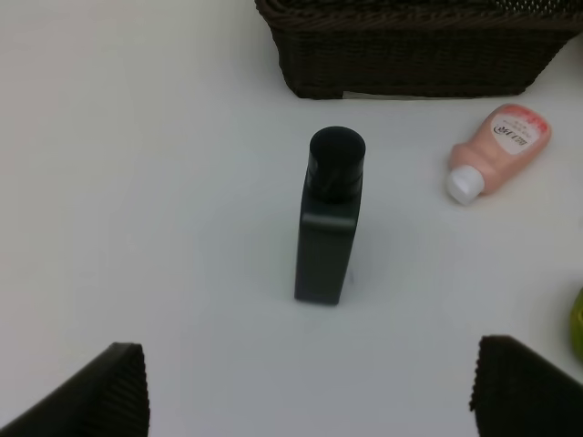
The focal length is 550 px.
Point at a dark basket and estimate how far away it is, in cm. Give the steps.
Location: (410, 55)
Endpoints: (277, 49), (559, 49)
Size in the image = 559 − 277 = 282 px
Actual size ≈ 24.9 cm
Depth = focal length × actual size / size in the image = 550 × 24.9 / 282 = 48.6 cm
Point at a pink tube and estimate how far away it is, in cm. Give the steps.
Location: (500, 150)
Endpoints: (475, 133), (514, 176)
Size in the image = √((514 − 475)² + (176 − 133)²) = 58 px
Actual size ≈ 4.9 cm
Depth = focal length × actual size / size in the image = 550 × 4.9 / 58 = 46.5 cm
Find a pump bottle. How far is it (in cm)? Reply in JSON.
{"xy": [330, 219], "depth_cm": 31.6}
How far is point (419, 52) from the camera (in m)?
0.48
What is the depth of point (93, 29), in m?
0.57
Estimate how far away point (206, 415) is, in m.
0.35
